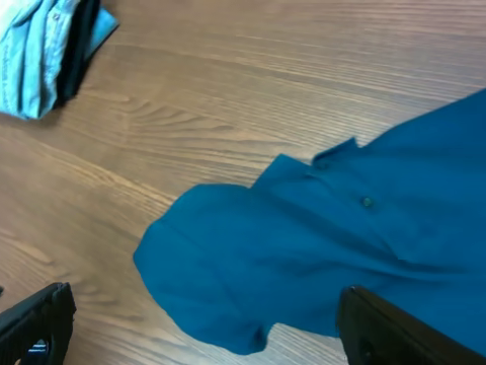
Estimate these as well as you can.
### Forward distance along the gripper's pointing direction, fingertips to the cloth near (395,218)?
7.7 in.

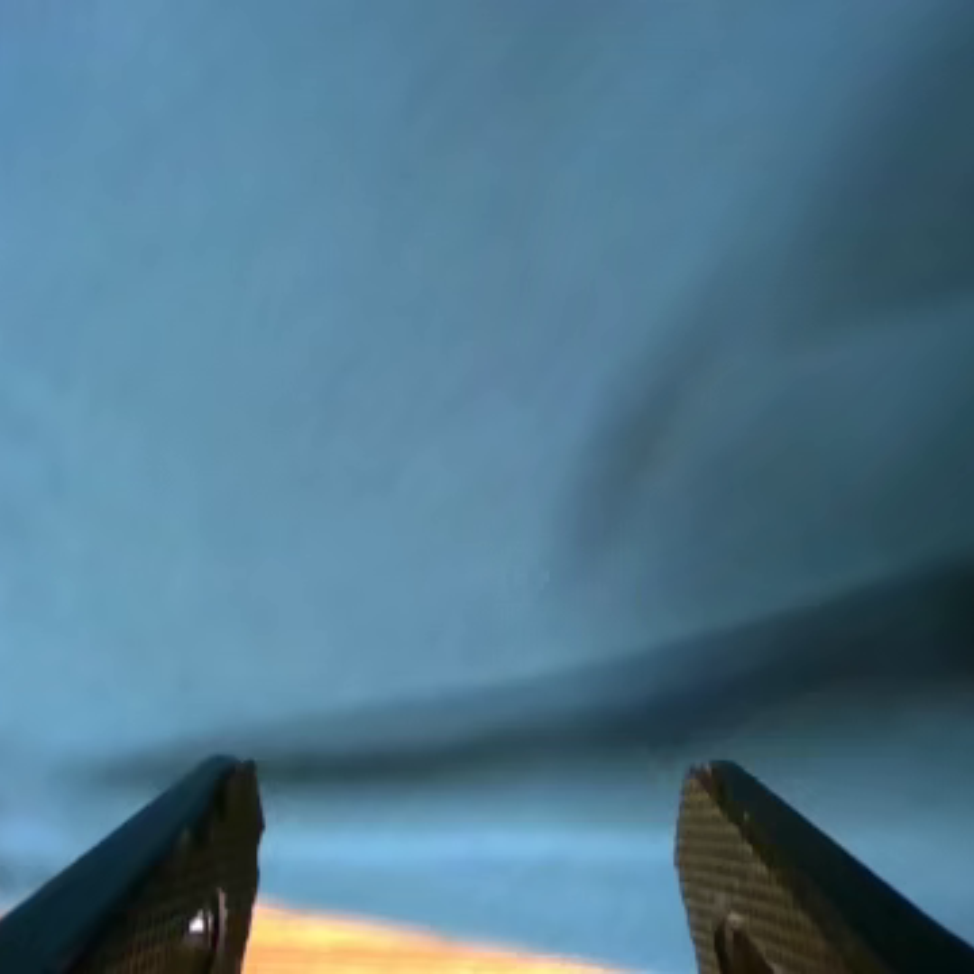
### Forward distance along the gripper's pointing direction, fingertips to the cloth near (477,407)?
2.9 in.

